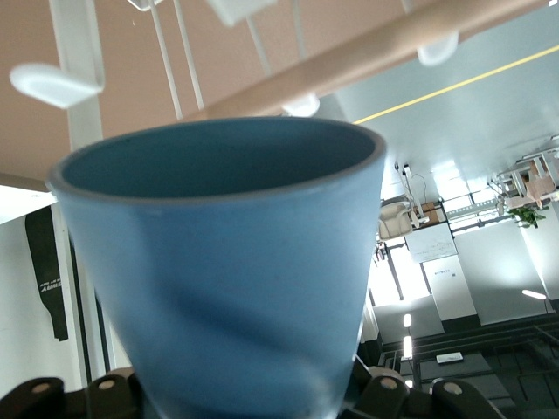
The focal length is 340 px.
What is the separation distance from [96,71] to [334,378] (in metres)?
0.149

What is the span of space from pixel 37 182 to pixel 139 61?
380 mm

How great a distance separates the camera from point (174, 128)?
0.112 meters

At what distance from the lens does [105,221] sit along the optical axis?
0.206 ft

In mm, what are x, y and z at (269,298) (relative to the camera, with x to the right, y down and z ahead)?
(-3, 18, 71)

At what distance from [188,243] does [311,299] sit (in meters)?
0.031

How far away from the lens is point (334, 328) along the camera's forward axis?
0.283ft

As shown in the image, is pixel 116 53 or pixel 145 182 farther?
pixel 116 53

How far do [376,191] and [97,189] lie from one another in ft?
0.251

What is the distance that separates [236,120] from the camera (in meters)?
0.121

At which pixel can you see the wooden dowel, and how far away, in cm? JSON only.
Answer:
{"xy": [366, 56], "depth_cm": 12.7}

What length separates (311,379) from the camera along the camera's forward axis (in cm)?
9.0

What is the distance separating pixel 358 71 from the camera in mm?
130

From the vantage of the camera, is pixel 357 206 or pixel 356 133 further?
pixel 356 133

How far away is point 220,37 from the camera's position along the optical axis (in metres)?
0.335

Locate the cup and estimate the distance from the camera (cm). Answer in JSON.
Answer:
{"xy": [217, 271], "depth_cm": 6.6}

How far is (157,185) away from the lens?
11.8 cm

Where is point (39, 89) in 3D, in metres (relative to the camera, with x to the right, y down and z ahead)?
(-0.091, -0.047, 0.126)

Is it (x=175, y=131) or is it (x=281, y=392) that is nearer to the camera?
(x=281, y=392)
